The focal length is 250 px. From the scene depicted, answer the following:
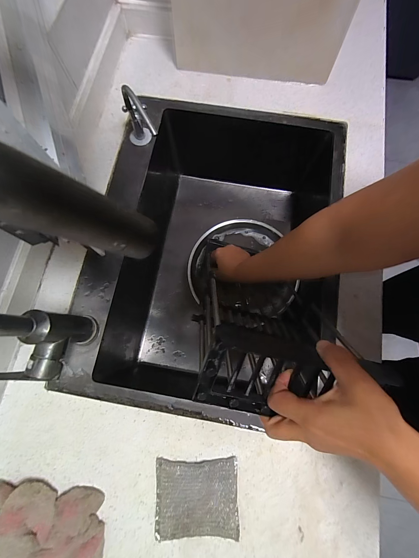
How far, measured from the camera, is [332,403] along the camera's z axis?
8.60 inches

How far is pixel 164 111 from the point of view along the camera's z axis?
525 millimetres

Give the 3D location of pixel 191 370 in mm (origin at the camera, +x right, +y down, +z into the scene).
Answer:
(-42, 210, 577)

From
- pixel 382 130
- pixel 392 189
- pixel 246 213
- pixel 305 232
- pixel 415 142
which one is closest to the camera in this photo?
pixel 392 189

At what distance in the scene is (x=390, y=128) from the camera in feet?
4.129

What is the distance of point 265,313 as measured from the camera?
0.549 m

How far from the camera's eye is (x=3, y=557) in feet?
1.010

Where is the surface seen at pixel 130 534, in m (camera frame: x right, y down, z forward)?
(-0.104, 0.338, 0.333)

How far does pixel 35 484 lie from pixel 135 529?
0.484 ft

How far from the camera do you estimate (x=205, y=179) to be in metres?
0.697

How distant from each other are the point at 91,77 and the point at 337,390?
0.662 meters

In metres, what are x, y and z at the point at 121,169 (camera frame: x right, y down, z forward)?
(-0.172, -0.216, 0.494)

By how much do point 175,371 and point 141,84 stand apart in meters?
0.623

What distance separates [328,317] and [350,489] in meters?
0.231

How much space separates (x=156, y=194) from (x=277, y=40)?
1.299ft

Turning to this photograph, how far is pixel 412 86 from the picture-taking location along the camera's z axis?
3.945 feet

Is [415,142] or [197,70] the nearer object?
[197,70]

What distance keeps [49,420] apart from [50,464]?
5.7 cm

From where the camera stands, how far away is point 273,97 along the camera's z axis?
51.7 cm

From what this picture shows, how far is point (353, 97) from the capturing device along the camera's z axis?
51.3 centimetres

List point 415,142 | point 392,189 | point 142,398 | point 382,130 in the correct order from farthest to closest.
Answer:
point 415,142
point 382,130
point 142,398
point 392,189

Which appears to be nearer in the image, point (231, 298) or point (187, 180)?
point (231, 298)

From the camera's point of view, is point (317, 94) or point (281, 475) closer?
point (281, 475)
